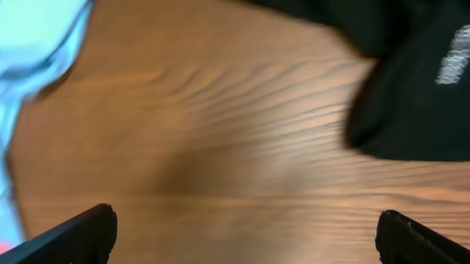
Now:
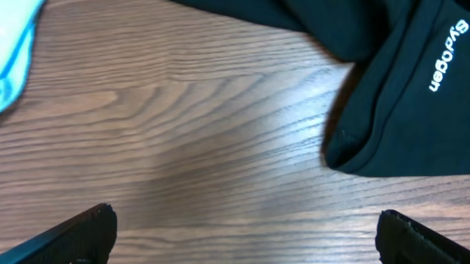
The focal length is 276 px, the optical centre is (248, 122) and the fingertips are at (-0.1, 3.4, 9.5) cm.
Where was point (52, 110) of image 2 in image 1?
[100, 81]
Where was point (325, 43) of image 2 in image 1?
[353, 38]
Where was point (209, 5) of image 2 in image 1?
out of view
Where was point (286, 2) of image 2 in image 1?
out of view
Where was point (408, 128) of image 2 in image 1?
[422, 116]
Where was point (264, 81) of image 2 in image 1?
[295, 70]
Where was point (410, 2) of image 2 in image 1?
[429, 8]
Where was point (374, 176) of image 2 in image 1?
[387, 158]
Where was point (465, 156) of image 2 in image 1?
out of view
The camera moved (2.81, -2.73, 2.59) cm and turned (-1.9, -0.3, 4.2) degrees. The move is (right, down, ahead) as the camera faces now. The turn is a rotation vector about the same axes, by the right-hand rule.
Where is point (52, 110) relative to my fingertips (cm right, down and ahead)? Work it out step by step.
Match in image 1: (100, 81)
Lens distortion: small
With the camera's turn undone = (100, 81) rotated by (1.9, 0.3, -4.2) degrees = (98, 83)
Shift in x = 98 - 52 = 46 px
Pixels from centre = 98 - 248 = -150 px
Depth = (focal length * move right - pixels from centre * move ahead) / shift = (276 * 2.81 - (-150) * 2.59) / 46 = (775.56 - (-388.5)) / 46 = 1164.06 / 46 = 25.3 cm
Right of the camera ~ -18.2 cm
Down from the camera ~ -1.1 cm
Offset = (right, down, depth) - fingertips = (-18.2, -1.1, 25.3) - (-0.1, 3.4, 9.5) = (-18.1, -4.5, 15.8) cm
Between the fingers? no
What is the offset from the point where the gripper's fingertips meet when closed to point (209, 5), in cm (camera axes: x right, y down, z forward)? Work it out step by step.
Match in image 1: out of view, so can't triangulate
Depth ~ 23.7 cm
Right of the camera = (x - centre x) * depth / focal length = (209 - 248) * 23.7 / 276 = -3.3 cm
Down from the camera = (y - centre y) * depth / focal length = (5 - 122) * 23.7 / 276 = -10.0 cm
Offset = (right, down, depth) - fingertips = (-3.3, -10.0, 23.7) - (-0.1, 3.4, 9.5) = (-3.2, -13.4, 14.2) cm
Between the fingers? no
